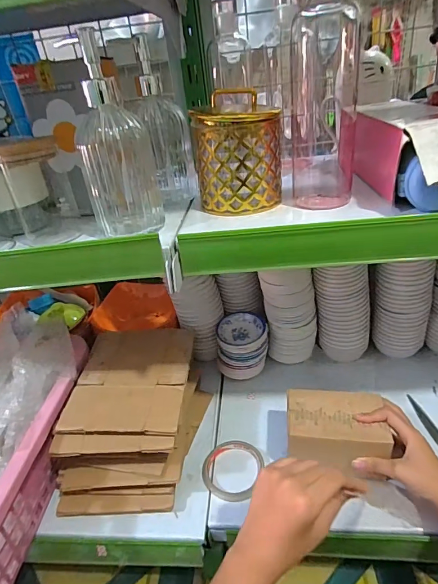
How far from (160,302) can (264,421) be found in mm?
352

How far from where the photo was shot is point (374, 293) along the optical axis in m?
0.65

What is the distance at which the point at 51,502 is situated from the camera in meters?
0.53

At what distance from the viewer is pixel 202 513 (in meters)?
0.50

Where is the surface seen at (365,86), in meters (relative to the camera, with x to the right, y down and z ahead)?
(0.213, -0.300, 0.542)

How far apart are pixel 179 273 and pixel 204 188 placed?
0.11 m

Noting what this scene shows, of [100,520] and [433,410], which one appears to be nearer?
[100,520]

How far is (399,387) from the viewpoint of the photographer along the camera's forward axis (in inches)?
25.25

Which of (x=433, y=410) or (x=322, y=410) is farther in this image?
(x=433, y=410)

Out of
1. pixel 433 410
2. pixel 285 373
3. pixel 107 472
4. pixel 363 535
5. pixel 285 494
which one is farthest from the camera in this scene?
pixel 285 373

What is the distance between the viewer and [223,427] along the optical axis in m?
0.61

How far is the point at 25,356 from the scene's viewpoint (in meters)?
0.54

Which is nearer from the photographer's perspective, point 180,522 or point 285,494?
point 285,494

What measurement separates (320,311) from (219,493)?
1.105ft

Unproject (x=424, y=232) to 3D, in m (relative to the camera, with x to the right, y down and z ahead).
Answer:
(0.213, -0.062, 0.385)

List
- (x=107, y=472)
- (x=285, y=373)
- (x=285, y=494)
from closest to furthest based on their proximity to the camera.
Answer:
1. (x=285, y=494)
2. (x=107, y=472)
3. (x=285, y=373)

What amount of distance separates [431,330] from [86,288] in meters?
0.68

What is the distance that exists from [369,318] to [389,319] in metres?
0.03

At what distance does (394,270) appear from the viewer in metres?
0.59

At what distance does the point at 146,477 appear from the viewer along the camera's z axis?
497 millimetres

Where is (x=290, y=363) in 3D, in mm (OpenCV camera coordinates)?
(133, 134, 696)

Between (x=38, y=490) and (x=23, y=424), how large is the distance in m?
0.10

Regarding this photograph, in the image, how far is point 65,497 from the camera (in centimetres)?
51.6
